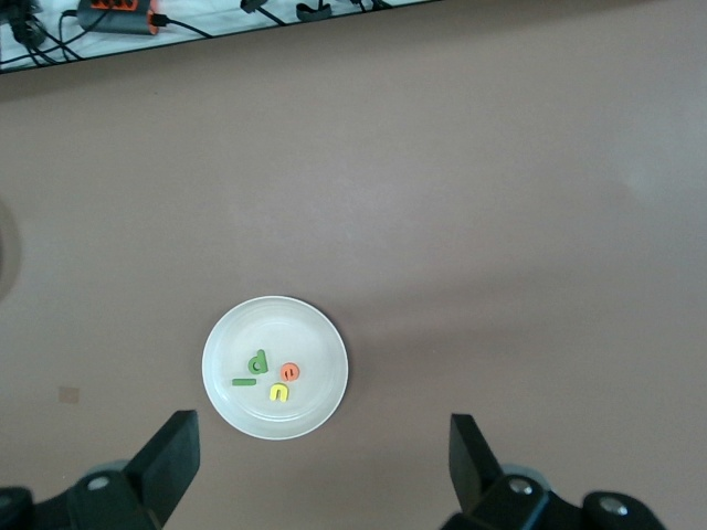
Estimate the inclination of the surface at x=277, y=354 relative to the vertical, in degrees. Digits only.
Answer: 89
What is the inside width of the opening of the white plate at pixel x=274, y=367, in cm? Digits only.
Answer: 18.6
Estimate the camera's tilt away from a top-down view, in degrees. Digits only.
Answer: 3
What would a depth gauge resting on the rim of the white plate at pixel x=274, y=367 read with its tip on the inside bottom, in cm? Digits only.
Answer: 1.8
